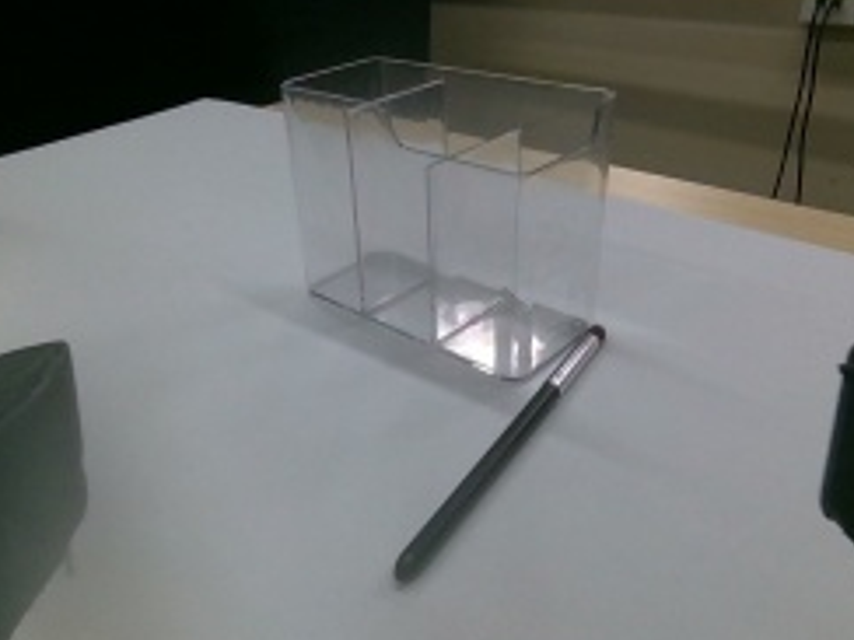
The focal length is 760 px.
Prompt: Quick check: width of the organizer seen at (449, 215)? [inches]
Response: 5.2 in

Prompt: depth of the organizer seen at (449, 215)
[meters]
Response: 0.278 m

